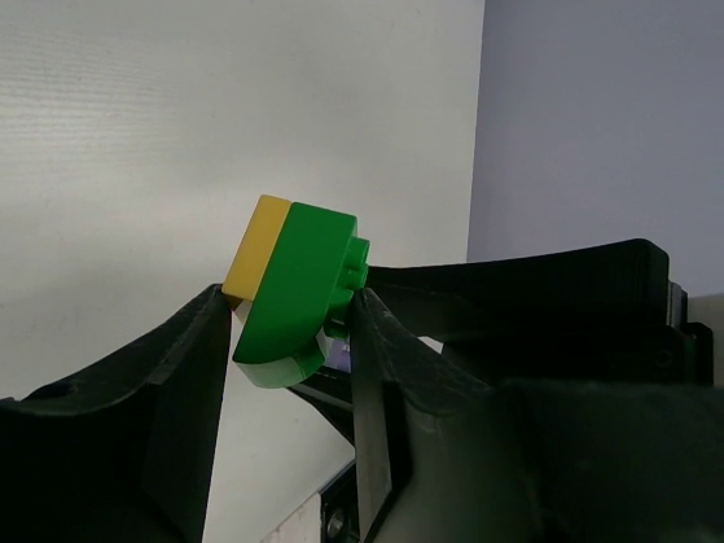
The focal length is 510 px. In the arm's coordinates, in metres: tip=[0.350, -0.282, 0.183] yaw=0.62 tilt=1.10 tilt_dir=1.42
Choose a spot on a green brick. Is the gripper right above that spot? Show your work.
Green brick: at (303, 284)
Where the gripper would land: (27, 237)
Gap right in the picture ≈ -0.011 m (measured parallel to the ground, though from here the point appears right of the landing spot)
Gap up in the picture ≈ 0.009 m (measured parallel to the ground, though from here the point appears below the landing spot)
Picture right, in the arm's axes = (cos(yaw), sin(yaw)) = (cos(0.62), sin(0.62)) = (0.814, 0.581)
Picture up, in the arm's axes = (-sin(yaw), cos(yaw)) = (-0.581, 0.814)
Move = gap right × picture right + gap up × picture up = -0.011 × (0.814, 0.581) + 0.009 × (-0.581, 0.814) = (-0.014, 0.001) m
Target = tip + move = (0.350, -0.282) + (-0.014, 0.001) = (0.336, -0.281) m
Length of the move = √((-0.014)² + 0.001²) = 0.014 m
Lined up (within 0.02 m)? 0.014 < 0.02, so yes
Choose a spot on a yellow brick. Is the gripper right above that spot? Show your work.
Yellow brick: at (255, 246)
Where the gripper would land: (27, 237)
Gap right in the picture ≈ -0.012 m (measured parallel to the ground, though from here the point appears right of the landing spot)
Gap up in the picture ≈ 0.017 m
Picture right, in the arm's axes = (cos(yaw), sin(yaw)) = (cos(0.62), sin(0.62)) = (0.814, 0.581)
Picture up, in the arm's axes = (-sin(yaw), cos(yaw)) = (-0.581, 0.814)
Move = gap right × picture right + gap up × picture up = -0.012 × (0.814, 0.581) + 0.017 × (-0.581, 0.814) = (-0.020, 0.007) m
Target = tip + move = (0.350, -0.282) + (-0.020, 0.007) = (0.330, -0.275) m
Length of the move = √((-0.020)² + 0.007²) = 0.021 m
Lined up (within 0.02 m)? 0.021 ≥ 0.02, so no
